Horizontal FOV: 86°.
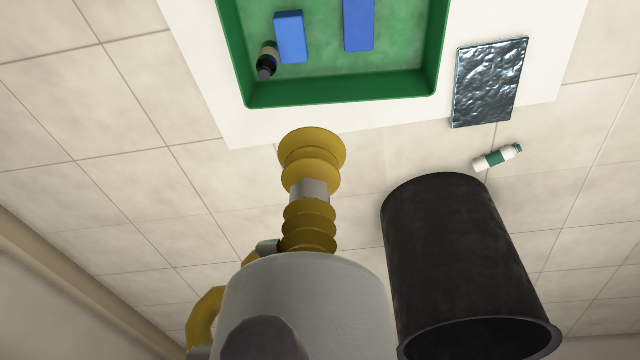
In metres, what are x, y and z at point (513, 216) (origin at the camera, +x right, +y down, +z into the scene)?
(0.663, 0.125, 1.173)

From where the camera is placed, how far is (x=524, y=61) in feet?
2.550

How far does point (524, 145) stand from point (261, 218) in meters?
0.843

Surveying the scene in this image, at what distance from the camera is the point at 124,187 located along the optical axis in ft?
3.582

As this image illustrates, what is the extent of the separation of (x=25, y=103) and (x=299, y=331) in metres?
1.132

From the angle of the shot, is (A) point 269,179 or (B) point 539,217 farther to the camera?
(B) point 539,217

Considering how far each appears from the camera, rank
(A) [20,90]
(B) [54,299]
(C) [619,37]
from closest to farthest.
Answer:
(C) [619,37] → (A) [20,90] → (B) [54,299]

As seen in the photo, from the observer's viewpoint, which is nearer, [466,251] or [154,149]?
[466,251]

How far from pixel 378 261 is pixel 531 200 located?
1.921 feet

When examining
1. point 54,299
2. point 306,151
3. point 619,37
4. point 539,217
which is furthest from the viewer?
point 54,299

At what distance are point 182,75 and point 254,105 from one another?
22.4cm

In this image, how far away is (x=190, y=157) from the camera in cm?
100.0

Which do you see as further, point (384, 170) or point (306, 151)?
point (384, 170)

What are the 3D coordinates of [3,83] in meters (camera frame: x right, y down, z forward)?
(-0.775, -0.236, 0.838)

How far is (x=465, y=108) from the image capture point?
84.9cm

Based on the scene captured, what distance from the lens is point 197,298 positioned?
1618 mm

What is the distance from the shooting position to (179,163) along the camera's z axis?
3.337 feet

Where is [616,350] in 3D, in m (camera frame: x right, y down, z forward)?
(1.563, 0.899, 1.806)

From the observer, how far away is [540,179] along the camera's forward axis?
1.048m

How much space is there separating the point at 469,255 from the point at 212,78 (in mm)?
746

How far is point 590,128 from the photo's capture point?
2.999ft

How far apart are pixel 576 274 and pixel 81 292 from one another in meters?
2.063

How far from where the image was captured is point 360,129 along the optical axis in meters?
0.914
